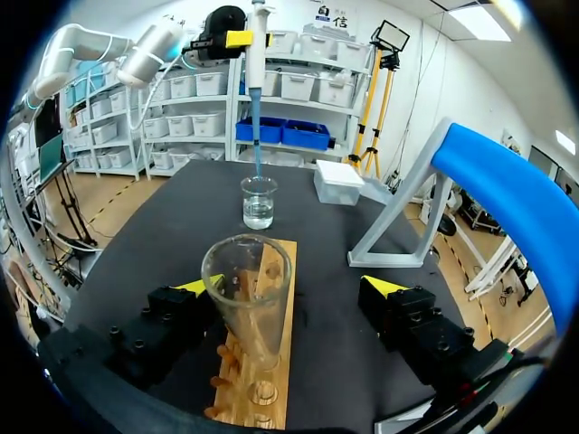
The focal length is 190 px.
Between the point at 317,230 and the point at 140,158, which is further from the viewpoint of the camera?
the point at 140,158

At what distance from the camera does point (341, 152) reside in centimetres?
170.3

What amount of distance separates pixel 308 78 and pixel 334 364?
1.651 meters

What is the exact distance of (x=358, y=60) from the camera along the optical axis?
119.0cm

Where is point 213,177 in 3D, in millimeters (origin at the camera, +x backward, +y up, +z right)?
(-512, 96, -229)

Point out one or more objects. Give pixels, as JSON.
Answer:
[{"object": "glass beaker", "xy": [260, 202]}, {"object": "clear test tube", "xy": [249, 299]}, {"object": "rack", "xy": [242, 400]}]

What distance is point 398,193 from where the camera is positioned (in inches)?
9.43

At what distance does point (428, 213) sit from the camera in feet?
5.824

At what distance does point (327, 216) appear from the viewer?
0.423 metres

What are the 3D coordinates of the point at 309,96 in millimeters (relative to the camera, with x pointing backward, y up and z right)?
(-1477, 1021, 146)

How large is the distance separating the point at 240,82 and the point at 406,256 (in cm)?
180.0

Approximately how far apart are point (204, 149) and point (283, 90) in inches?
43.25

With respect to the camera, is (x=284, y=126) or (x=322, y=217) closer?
(x=322, y=217)

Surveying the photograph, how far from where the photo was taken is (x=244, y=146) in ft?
6.676

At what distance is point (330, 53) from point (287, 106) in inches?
32.72

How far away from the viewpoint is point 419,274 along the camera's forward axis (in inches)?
11.69

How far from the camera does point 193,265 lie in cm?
26.6

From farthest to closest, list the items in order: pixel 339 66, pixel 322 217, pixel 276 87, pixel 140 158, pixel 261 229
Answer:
pixel 140 158
pixel 276 87
pixel 339 66
pixel 322 217
pixel 261 229
